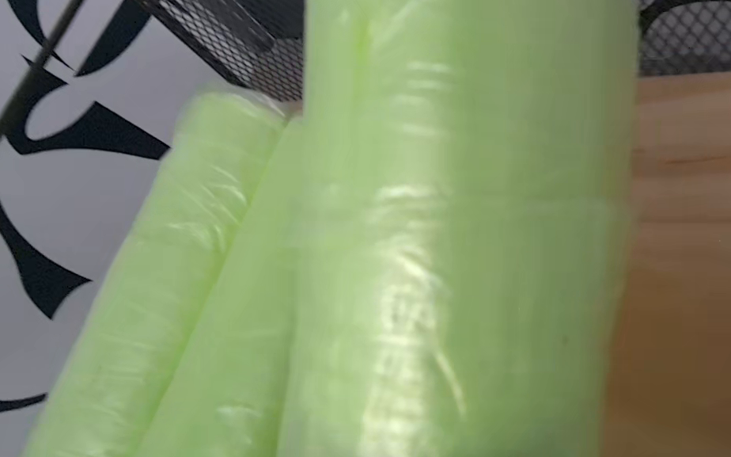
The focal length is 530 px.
What is the true 3D distance from the point at <54, 314> to the point at <400, 26>? Around 58.1 cm.
what is distance of the point at <54, 314> to the camera Around 55.8 cm.
The point at <94, 131> and the point at <717, 426>: distance? Around 55.7 cm.
